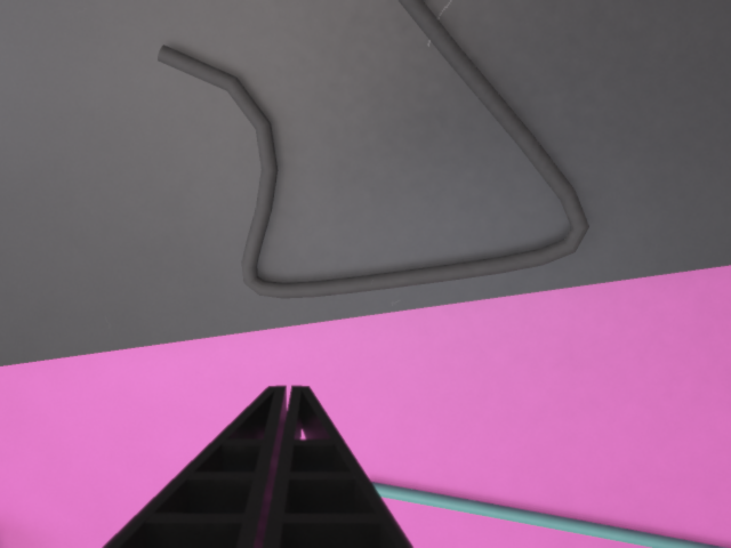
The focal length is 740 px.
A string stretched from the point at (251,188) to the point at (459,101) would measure 7 cm.
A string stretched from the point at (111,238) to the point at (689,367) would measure 20 cm.
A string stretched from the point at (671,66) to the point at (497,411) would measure 13 cm.
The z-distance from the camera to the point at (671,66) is 21 cm.
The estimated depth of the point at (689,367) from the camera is 25 cm.
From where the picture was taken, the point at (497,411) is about 26 cm away.
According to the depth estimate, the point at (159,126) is 23 cm from the camera.
